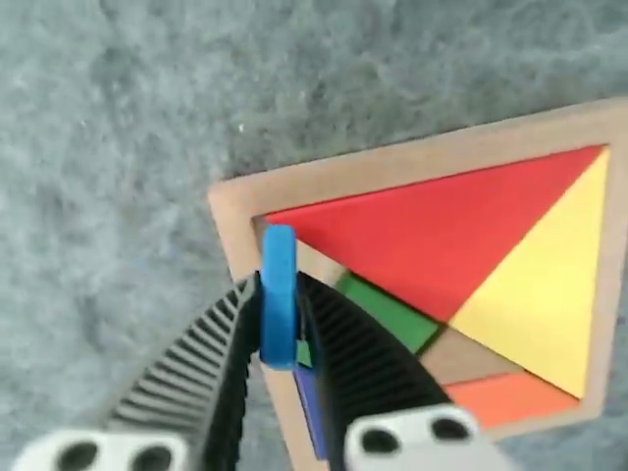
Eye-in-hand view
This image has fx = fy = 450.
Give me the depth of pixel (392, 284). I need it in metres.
0.128 metres.

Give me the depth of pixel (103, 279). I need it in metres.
0.133 metres.

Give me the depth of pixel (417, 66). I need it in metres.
0.111 metres.

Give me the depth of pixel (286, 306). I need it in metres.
0.113 metres.

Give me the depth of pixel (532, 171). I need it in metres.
0.116 metres.

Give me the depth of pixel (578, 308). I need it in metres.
0.134 metres.

